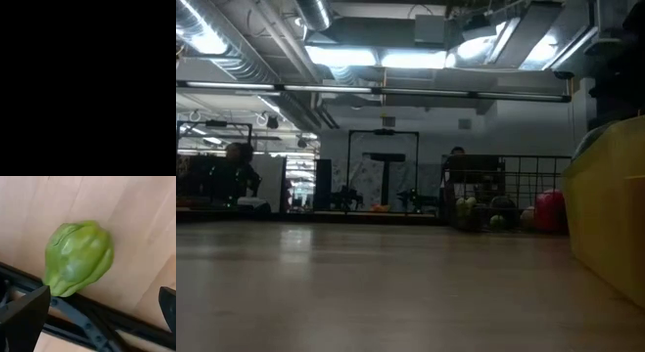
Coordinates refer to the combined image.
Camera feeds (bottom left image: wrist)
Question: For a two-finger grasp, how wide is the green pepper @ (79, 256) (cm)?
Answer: 7.3 centimeters

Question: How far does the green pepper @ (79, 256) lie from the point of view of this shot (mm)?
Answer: 158 millimeters

